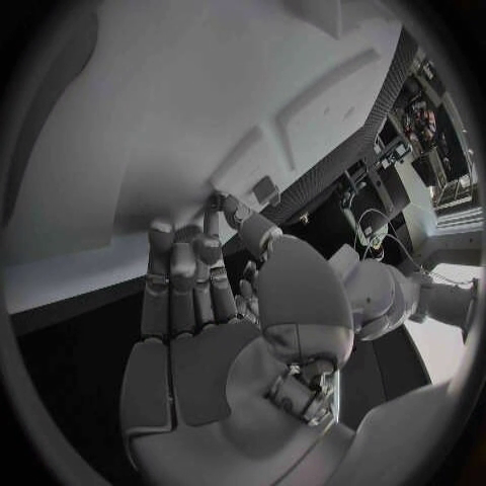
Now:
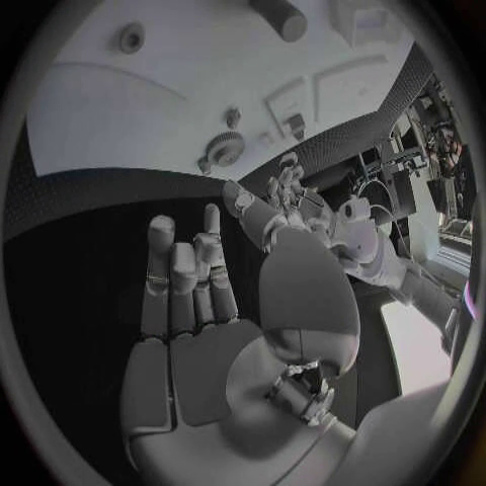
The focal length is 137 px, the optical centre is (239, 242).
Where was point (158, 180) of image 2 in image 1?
[122, 286]
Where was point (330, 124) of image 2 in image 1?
[311, 163]
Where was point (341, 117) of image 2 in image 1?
[324, 151]
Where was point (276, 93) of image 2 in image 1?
[223, 165]
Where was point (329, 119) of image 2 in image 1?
[309, 160]
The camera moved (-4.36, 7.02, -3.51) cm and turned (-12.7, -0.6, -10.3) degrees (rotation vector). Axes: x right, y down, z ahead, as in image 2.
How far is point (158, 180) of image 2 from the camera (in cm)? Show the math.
Same point in image 1: (122, 286)
Lens distortion: too large to triangulate
Estimated depth ≈ 20.4 cm
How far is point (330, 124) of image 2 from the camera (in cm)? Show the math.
Same point in image 1: (311, 163)
Lens distortion: too large to triangulate
Estimated depth ≈ 19.2 cm
